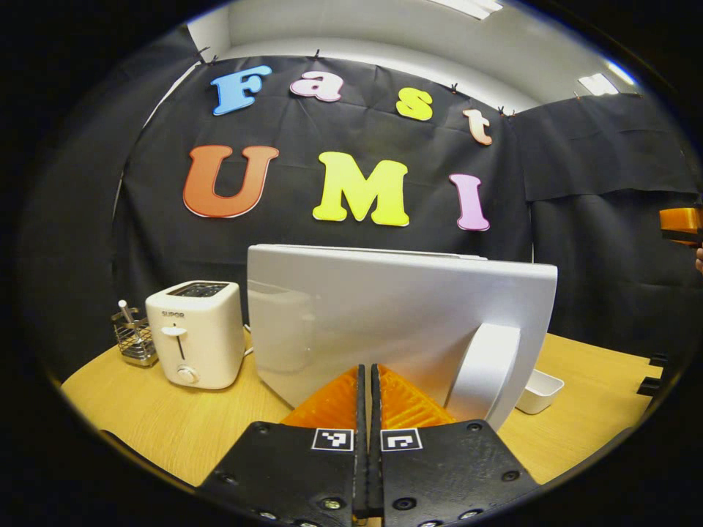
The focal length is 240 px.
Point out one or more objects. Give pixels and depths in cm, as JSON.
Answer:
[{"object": "toaster", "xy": [196, 343], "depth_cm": 24.4}, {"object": "curved handle", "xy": [488, 369], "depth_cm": 8.7}, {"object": "microwave door", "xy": [376, 323], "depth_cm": 14.9}]

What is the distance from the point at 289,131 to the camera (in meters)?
0.70

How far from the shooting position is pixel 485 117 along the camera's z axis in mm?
887

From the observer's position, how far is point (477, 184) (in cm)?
87.2

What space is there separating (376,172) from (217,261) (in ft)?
2.13

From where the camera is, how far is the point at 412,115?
0.83 m

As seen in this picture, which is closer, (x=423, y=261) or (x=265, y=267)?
(x=423, y=261)

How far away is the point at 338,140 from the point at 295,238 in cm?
44.5

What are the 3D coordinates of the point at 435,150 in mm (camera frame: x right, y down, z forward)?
(351, -560, 857)

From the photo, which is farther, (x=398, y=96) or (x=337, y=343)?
(x=398, y=96)

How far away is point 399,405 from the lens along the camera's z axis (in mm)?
90

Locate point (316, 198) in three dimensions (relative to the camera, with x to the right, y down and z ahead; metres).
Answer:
(-0.118, -0.244, 0.748)

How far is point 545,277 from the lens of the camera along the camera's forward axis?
89mm

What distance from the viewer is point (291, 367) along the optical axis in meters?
0.22

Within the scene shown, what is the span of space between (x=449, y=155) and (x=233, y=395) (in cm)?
113.2

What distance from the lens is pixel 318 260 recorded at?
181mm

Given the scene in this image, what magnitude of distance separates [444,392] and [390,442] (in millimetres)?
81

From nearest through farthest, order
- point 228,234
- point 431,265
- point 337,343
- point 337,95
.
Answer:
1. point 431,265
2. point 337,343
3. point 228,234
4. point 337,95
